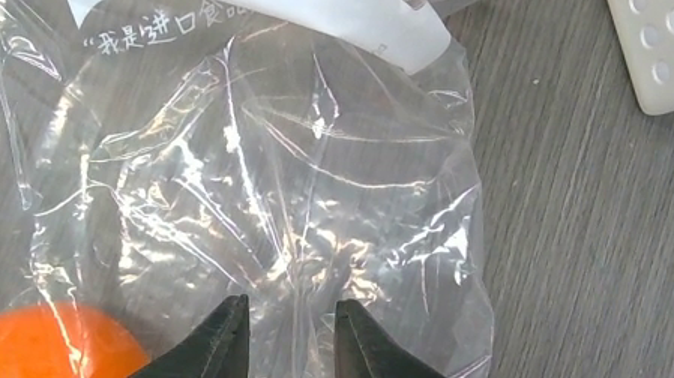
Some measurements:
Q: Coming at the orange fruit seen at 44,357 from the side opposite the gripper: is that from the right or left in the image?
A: left
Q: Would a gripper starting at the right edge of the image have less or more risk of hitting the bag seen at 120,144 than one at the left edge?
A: less
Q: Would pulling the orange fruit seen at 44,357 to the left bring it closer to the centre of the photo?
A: no
